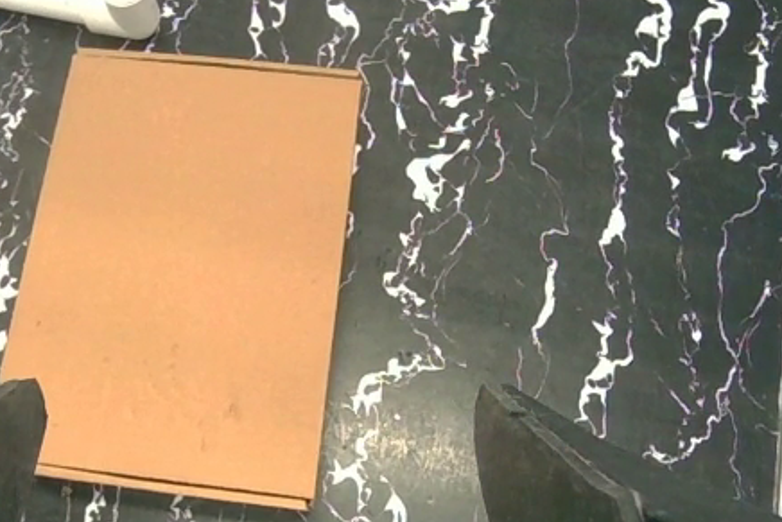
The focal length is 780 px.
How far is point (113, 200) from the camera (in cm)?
45.8
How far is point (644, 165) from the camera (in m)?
0.516
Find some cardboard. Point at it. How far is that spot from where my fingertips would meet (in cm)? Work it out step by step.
Where the fingertips would meet: pixel (252, 399), depth ≈ 14.9 cm
Cardboard: pixel (173, 316), depth ≈ 43.7 cm
Forward = object depth - fingertip depth = 43.7 - 14.9 = 28.8 cm
Right of the fingertips ≈ -6.0 cm
Down from the fingertips ≈ -1.3 cm
Total distance = √(forward² + right² + down²) = √(28.8² + (-6.0)² + (-1.3)²) = 29.4 cm
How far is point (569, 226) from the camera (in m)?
0.507
